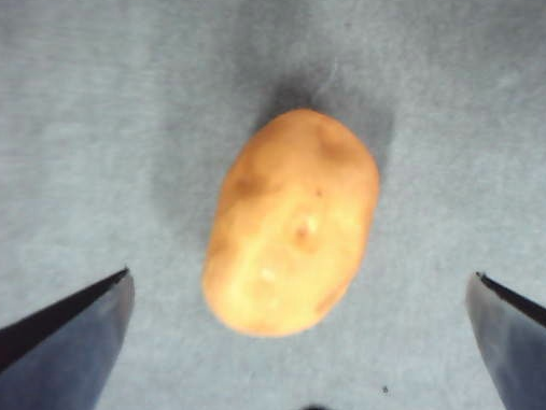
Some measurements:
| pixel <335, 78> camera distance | 8.4 in |
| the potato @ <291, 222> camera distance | 7.0 in |
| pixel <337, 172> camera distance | 6.9 in |
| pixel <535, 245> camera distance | 9.2 in |
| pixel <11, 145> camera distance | 8.9 in |
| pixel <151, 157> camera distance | 8.9 in |
